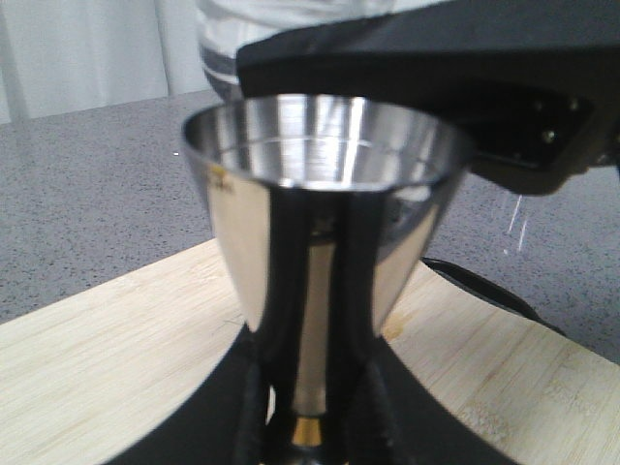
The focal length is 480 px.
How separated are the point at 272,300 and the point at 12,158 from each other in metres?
0.444

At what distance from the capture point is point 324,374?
0.262ft

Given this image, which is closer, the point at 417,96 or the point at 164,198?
the point at 417,96

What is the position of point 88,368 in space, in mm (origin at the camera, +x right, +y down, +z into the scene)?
(-99, 70, 215)

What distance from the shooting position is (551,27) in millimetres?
80

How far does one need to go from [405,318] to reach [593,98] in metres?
0.192

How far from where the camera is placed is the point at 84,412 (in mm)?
197

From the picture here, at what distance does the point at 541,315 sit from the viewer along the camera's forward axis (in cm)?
30.4

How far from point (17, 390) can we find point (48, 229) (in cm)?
16.1

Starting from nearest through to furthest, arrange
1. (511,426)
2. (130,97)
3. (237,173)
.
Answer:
(237,173)
(511,426)
(130,97)

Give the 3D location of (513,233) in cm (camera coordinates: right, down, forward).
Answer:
(16.6, 1.7, 39.2)

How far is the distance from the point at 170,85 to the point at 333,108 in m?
0.582

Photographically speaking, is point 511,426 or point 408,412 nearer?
point 408,412

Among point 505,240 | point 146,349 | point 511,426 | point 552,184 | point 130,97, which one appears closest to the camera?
point 552,184

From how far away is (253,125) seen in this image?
0.097 m

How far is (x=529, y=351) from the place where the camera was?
0.248 m

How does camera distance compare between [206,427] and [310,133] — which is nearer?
[206,427]

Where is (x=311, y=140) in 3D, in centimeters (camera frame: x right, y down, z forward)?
(0.0, -1.6, 10.3)

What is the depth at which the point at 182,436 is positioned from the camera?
62 millimetres

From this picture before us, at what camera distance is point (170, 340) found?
0.234 meters

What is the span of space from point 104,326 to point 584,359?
0.243 m

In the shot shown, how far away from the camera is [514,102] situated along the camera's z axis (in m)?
0.103

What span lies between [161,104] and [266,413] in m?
0.573
